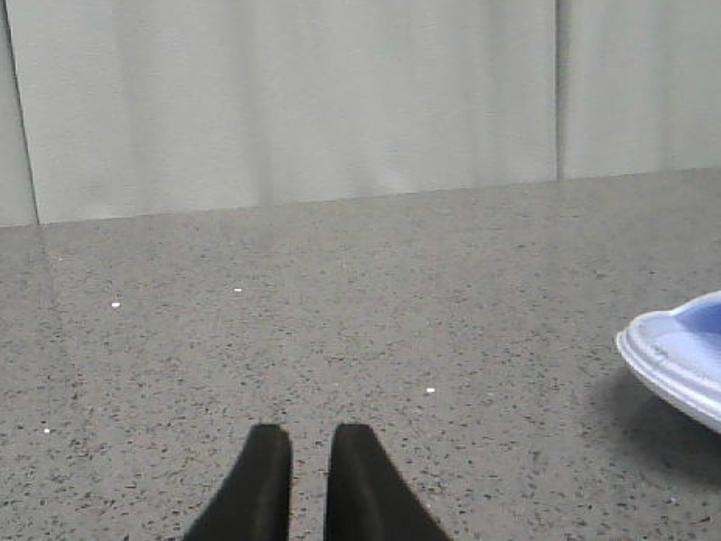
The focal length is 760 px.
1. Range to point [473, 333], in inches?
Around 15.5 inches.
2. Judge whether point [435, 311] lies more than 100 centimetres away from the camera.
No.
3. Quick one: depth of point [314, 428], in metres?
Around 0.315 metres.
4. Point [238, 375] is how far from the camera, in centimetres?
Around 35.9 centimetres.
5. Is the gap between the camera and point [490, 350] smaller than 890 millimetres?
Yes.
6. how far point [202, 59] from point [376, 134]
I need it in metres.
Around 0.154 metres.
